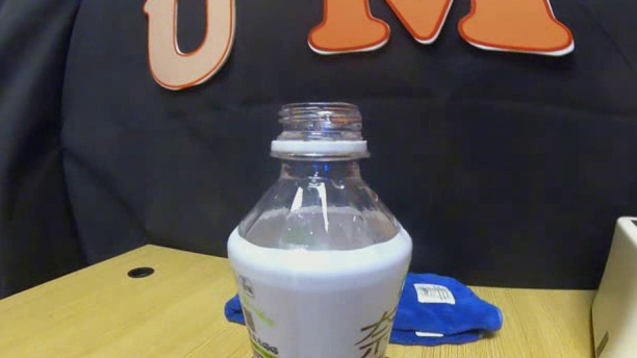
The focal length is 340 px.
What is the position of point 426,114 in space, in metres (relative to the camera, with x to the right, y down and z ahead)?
(0.139, -0.097, 0.412)

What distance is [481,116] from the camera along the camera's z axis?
15.16 inches

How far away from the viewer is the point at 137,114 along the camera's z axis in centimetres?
60.5

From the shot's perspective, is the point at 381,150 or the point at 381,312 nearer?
the point at 381,312

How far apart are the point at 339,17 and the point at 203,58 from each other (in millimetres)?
254

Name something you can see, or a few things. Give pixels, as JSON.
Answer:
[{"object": "water bottle", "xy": [321, 306]}]

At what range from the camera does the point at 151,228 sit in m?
0.66

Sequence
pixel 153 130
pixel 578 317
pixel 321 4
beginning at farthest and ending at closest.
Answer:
pixel 153 130, pixel 321 4, pixel 578 317

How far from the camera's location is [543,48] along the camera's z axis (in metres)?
0.32

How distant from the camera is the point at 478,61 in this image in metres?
0.37

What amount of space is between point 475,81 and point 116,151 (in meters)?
0.70

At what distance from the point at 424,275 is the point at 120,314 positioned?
1.439ft

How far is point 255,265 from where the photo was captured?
0.266ft

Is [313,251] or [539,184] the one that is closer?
[313,251]

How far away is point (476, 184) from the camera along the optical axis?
16.05 inches

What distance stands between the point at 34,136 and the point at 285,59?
678 mm

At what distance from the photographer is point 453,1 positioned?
13.67 inches

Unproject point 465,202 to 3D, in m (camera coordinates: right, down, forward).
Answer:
(0.199, 0.031, 0.417)
